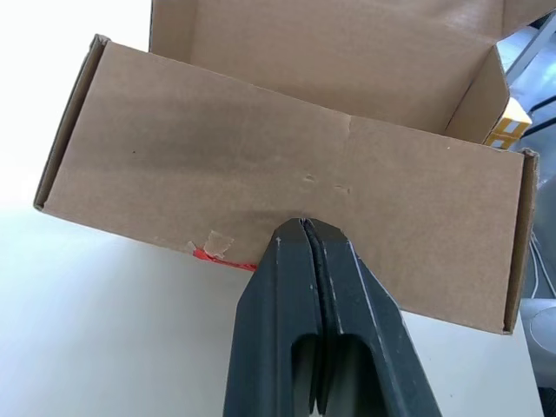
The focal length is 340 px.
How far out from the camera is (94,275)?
0.472ft

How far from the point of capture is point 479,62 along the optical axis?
21.5 cm

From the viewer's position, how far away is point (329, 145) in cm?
10.4

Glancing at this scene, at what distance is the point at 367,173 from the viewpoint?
10.3 cm

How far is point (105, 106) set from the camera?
0.10 m

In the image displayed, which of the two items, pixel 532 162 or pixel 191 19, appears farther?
pixel 191 19

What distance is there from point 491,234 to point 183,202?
90 mm

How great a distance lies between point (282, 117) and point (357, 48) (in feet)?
0.46

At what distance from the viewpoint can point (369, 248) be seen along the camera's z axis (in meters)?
0.10

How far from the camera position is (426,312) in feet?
0.31

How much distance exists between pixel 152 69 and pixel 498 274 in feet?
0.39

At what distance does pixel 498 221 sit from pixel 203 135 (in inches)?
3.56

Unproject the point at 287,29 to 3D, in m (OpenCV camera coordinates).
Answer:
(0.006, -0.115, 0.217)

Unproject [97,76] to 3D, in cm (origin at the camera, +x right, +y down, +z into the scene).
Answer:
(-5.4, -4.0, 10.1)

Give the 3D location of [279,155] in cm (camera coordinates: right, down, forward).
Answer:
(0.0, -1.6, 10.3)

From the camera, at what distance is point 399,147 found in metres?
0.10

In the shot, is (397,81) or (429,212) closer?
(429,212)

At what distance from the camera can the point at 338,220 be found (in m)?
0.10

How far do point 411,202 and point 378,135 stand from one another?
0.075 ft

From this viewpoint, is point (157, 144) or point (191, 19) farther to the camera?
point (191, 19)

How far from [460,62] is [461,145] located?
0.476 ft
